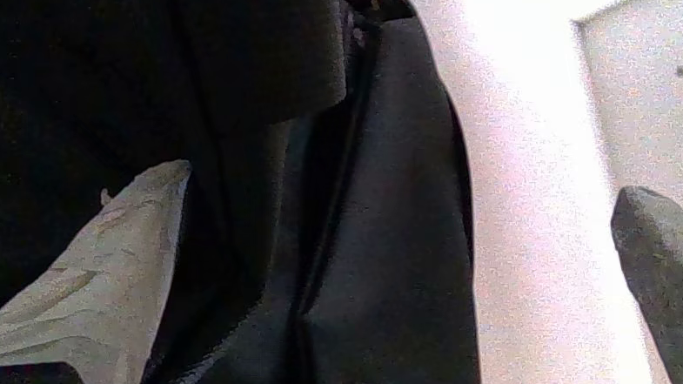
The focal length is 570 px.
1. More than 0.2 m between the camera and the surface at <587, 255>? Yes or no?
yes
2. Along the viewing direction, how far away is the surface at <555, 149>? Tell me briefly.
The range from the camera to the surface at <555, 149> is 56.0 cm.
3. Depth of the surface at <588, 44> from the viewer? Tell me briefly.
Measured from the camera, the surface at <588, 44> is 67.5 cm away.
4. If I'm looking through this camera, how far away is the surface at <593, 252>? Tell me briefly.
Measured from the camera, the surface at <593, 252> is 54.2 cm away.
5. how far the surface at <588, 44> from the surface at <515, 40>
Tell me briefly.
The distance of the surface at <588, 44> from the surface at <515, 40> is about 16.3 cm.
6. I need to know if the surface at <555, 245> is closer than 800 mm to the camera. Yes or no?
yes
